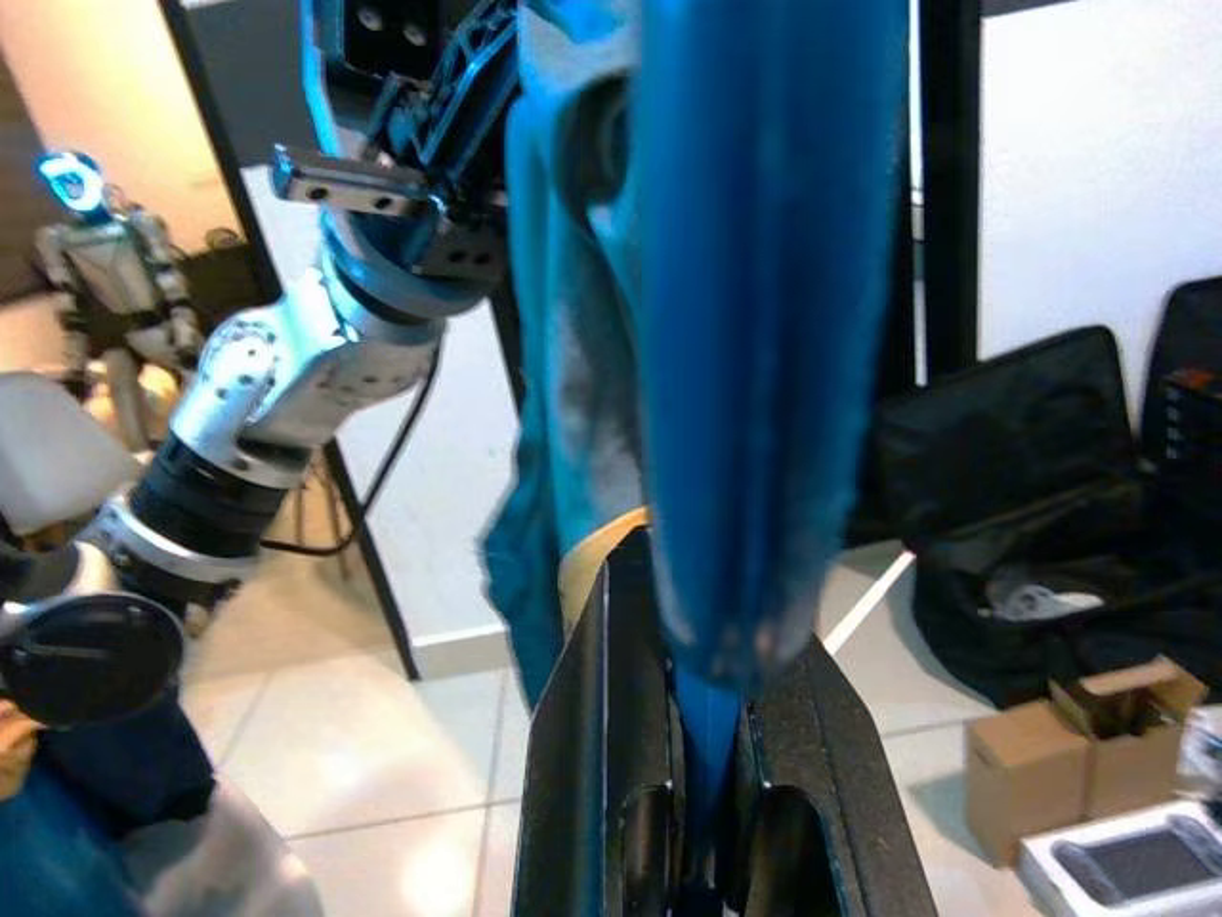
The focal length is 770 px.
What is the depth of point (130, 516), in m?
0.344
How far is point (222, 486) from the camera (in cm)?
33.9
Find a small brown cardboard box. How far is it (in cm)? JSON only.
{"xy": [1024, 755], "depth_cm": 92.0}
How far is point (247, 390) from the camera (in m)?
0.323
